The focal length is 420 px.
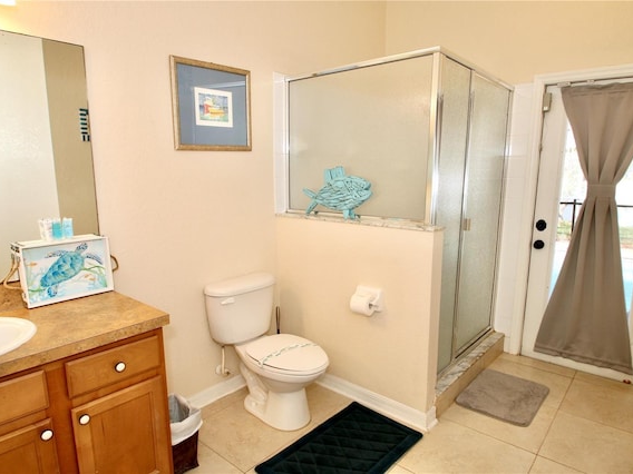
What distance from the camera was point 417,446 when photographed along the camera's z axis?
7.05ft

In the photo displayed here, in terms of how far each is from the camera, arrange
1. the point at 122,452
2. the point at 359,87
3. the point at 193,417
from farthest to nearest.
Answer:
the point at 359,87, the point at 193,417, the point at 122,452

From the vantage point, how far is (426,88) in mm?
2107

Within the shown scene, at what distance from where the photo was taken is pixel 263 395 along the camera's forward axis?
2.41 metres

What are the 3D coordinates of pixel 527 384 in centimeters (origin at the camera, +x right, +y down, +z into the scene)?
(138, 96, 276)

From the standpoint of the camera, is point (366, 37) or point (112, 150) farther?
point (366, 37)

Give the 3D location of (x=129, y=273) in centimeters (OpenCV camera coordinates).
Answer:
(-92, 18, 207)

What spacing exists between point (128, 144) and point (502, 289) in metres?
2.71

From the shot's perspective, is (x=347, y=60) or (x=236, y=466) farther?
(x=347, y=60)

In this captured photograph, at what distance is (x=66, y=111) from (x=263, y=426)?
1821 mm

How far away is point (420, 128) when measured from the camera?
215 cm

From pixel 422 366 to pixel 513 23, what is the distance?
91.9 inches

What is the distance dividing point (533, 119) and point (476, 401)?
1884mm

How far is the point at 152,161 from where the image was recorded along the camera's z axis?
2094mm

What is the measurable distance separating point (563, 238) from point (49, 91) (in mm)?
3091

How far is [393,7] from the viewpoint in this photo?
3365 mm

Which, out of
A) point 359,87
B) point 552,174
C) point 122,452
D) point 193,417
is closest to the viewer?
point 122,452

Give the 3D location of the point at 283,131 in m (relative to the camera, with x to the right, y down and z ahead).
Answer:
(-0.21, -0.68, 2.72)

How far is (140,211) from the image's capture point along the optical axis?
208 cm

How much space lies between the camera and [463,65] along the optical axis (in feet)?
7.49

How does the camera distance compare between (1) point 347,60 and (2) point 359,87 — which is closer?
(2) point 359,87

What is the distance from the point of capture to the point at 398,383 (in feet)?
7.75

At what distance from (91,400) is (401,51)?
3148mm
